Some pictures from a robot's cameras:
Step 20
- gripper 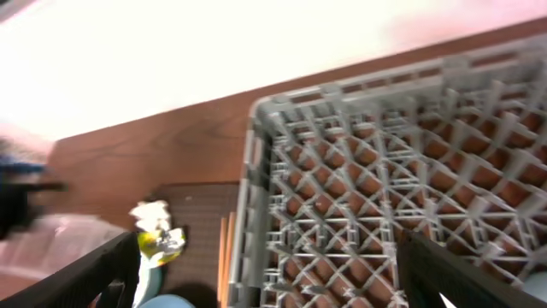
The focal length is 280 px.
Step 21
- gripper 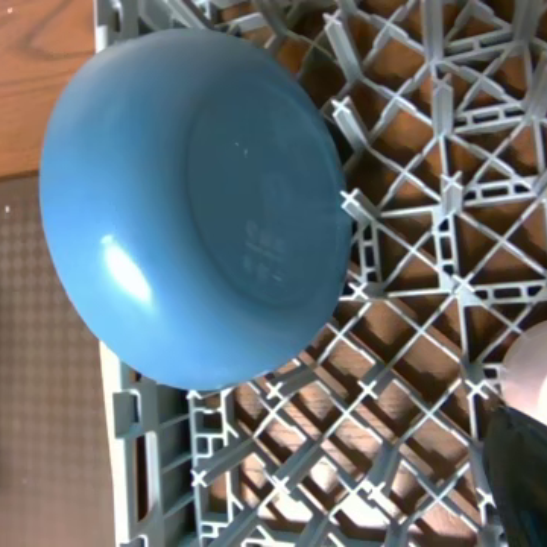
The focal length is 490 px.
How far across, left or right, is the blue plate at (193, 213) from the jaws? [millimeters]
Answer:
18 left
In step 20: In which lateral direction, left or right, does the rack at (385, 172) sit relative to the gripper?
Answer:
right
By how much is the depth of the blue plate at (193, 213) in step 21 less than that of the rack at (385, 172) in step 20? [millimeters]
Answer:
241
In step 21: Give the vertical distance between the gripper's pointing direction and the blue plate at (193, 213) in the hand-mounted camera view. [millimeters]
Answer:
7 up
